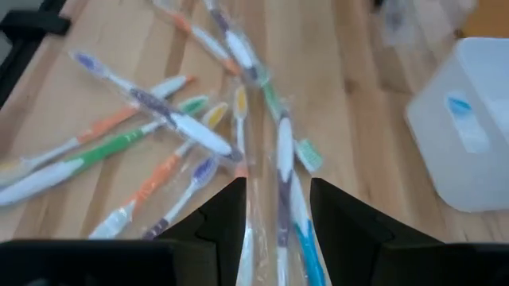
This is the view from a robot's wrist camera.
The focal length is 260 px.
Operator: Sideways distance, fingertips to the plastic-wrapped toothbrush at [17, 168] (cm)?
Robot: About 19.0 cm left, I think.
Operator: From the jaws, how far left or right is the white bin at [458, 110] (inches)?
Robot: Something like 6.2 in right.
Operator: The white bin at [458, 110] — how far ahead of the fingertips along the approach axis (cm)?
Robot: Looks like 11.1 cm.
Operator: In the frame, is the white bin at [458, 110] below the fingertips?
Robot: No.
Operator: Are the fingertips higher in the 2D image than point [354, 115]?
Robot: No.
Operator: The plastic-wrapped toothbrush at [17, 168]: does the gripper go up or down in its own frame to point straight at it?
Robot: It's down in the gripper's frame.
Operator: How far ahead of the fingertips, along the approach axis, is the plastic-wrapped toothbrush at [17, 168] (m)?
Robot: Estimated 0.079 m.
